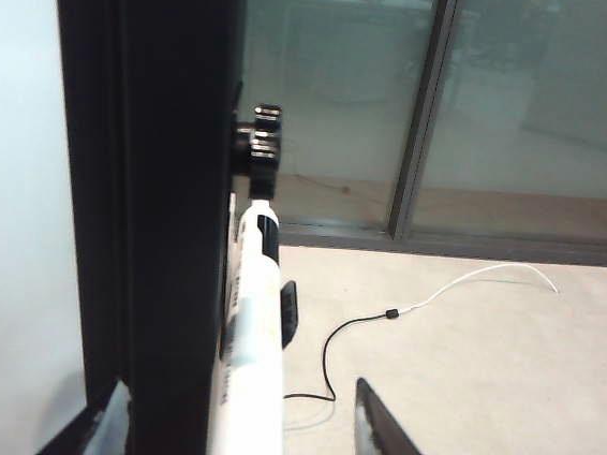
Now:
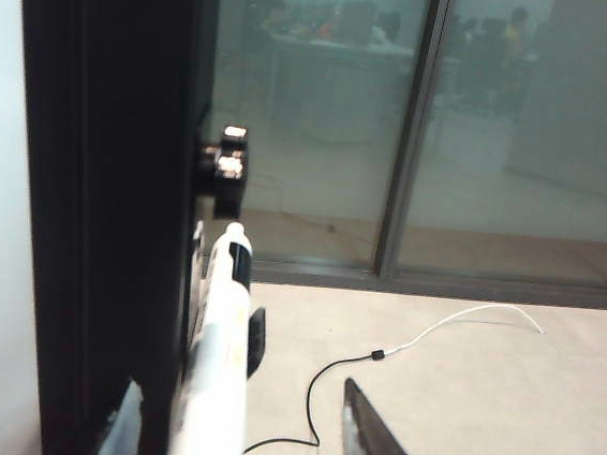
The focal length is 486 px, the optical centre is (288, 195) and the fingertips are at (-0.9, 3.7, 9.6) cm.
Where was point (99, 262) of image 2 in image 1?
[141, 245]
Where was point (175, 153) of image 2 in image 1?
[214, 140]
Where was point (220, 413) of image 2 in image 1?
[261, 386]
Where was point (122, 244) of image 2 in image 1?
[164, 228]
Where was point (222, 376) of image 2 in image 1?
[259, 349]
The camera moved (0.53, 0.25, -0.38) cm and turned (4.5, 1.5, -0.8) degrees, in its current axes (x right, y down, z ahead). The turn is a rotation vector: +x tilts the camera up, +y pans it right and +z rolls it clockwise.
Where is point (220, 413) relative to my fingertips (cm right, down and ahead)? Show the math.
Same point in image 1: (261, 386)
Lens distortion: small
Without the rotation = (261, 386) rotated by (-4.5, -1.5, 0.8) degrees = (244, 431)
Parallax in x = 244 - 220 = 24 px
Pixels from centre = 244 - 288 = -44 px
Depth = (focal length * move right - pixels from centre * move ahead) / parallax = (486 * 0.53 - (-44) * (-0.38)) / 24 = (257.58 - 16.72) / 24 = 240.86 / 24 = 10.0 cm
Right of the camera = (x - centre x) * depth / focal length = (220 - 288) * 10.0 / 486 = -1.4 cm
Down from the camera = (y - centre y) * depth / focal length = (413 - 195) * 10.0 / 486 = 4.5 cm
From the fingertips = (right, down, depth) - fingertips = (-1.4, 4.5, 10.0) - (-0.9, 3.7, 9.6) = (-0.5, 0.8, 0.4) cm
Is that point where the fingertips would close? yes
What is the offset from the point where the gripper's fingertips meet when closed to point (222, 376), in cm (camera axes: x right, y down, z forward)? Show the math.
Same point in image 1: (259, 349)
Lens distortion: small
Without the rotation = (259, 349) rotated by (-4.5, -1.5, 0.8) degrees = (243, 392)
Parallax in x = 243 - 222 = 21 px
Pixels from centre = 243 - 288 = -45 px
Depth = (focal length * move right - pixels from centre * move ahead) / parallax = (486 * 0.53 - (-45) * (-0.38)) / 21 = (257.58 - 17.1) / 21 = 240.48 / 21 = 11.5 cm
Right of the camera = (x - centre x) * depth / focal length = (222 - 288) * 11.5 / 486 = -1.6 cm
Down from the camera = (y - centre y) * depth / focal length = (376 - 195) * 11.5 / 486 = 4.3 cm
From the fingertips = (right, down, depth) - fingertips = (-1.6, 4.3, 11.5) - (-0.9, 3.7, 9.6) = (-0.7, 0.6, 1.9) cm
Is that point where the fingertips would close? maybe
